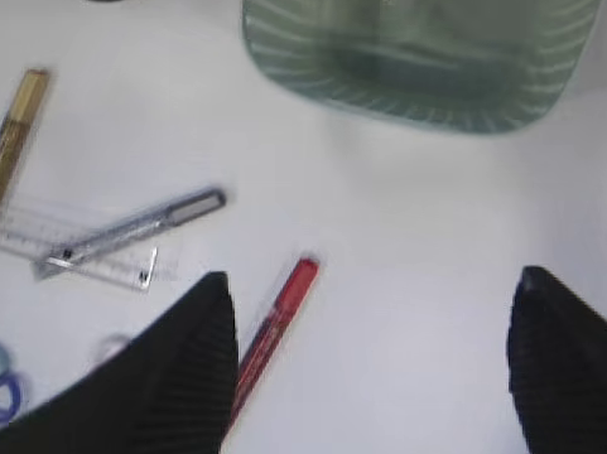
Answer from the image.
tool tip to the basket at (436,92) along axis = 24 centimetres.
the red glue pen at (271,337) horizontal offset from tool tip = Left: 5 centimetres.
lateral move to align with the basket at (436,92) = Right: 4 centimetres.
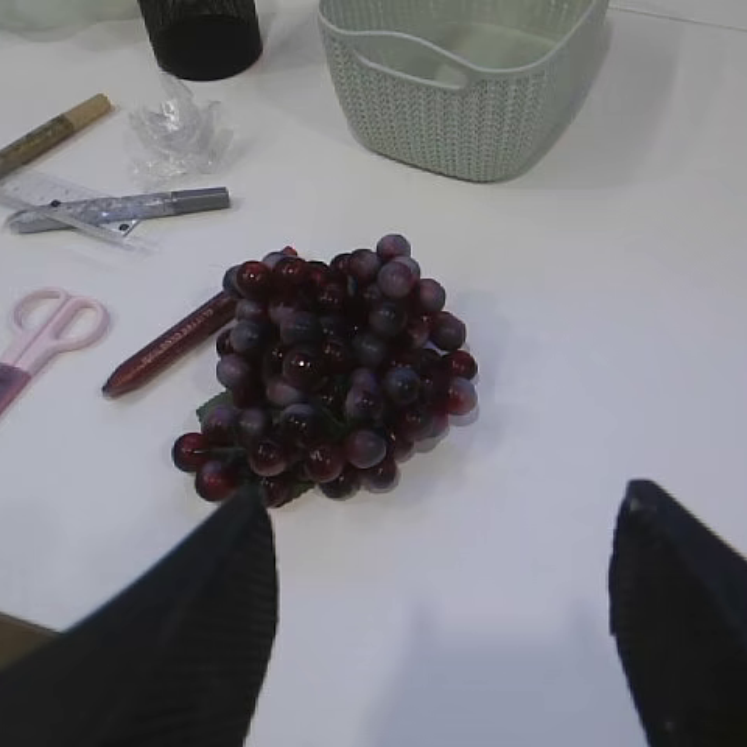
tool tip to the grape along axis = 21 centimetres.
the grape horizontal offset from tool tip = Left: 5 centimetres.
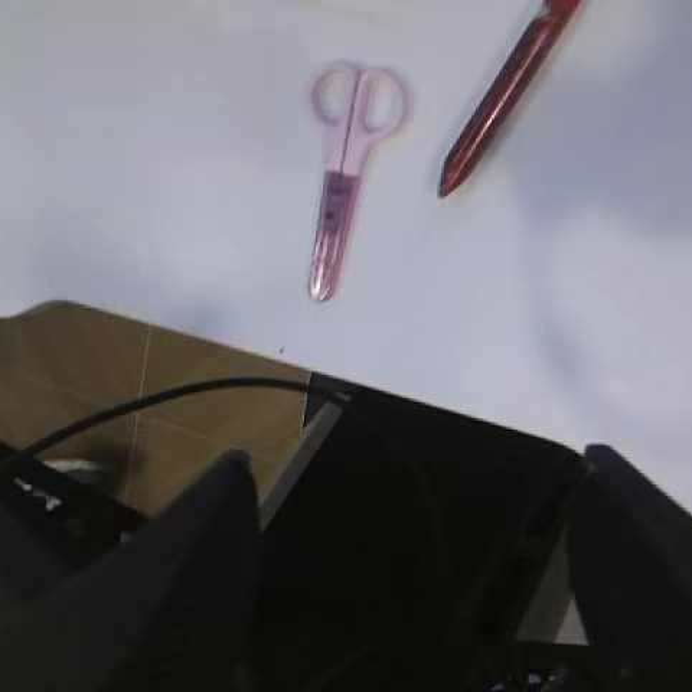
tool tip to the scissors at (345,173) along axis = 26 centimetres.
the scissors at (345,173) horizontal offset from tool tip = Left: 3 centimetres.
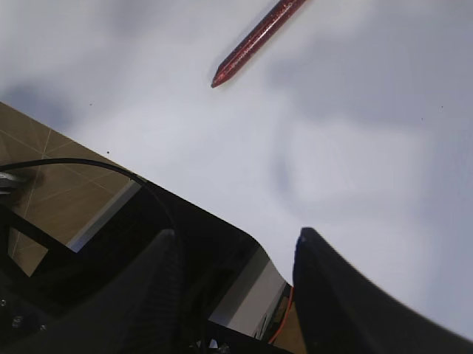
tool tip to the red pen along axis = 20 centimetres.
the red pen horizontal offset from tool tip = Right: 2 centimetres.
